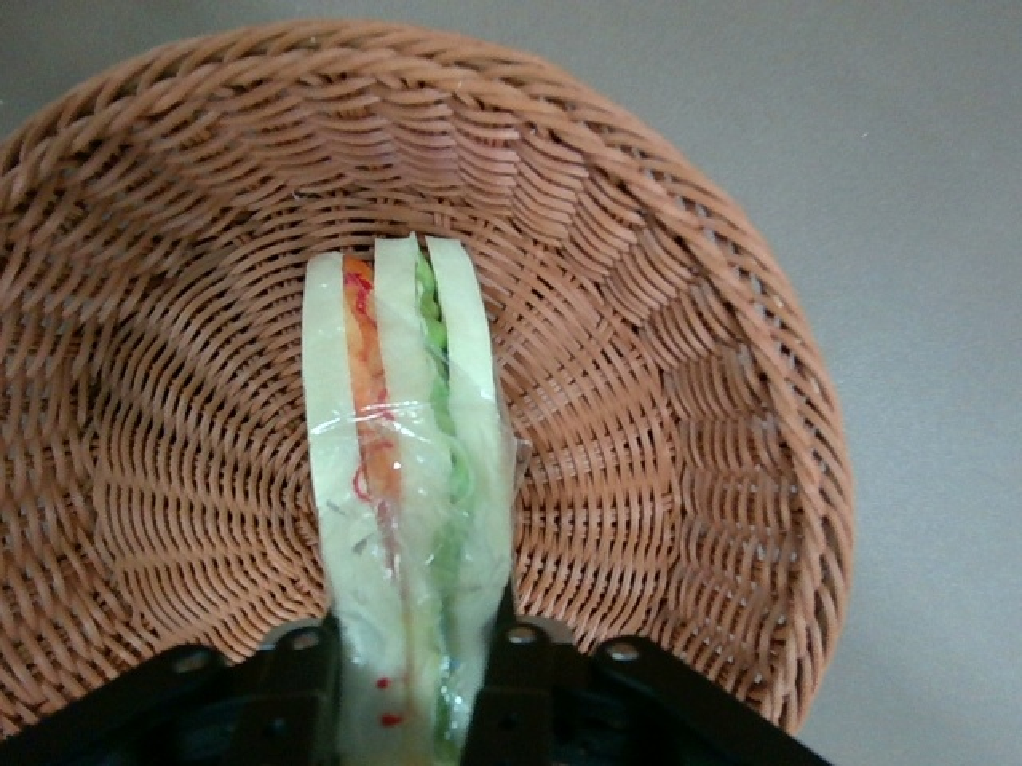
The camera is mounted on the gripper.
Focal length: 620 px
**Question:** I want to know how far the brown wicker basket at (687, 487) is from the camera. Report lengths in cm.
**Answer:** 21.7

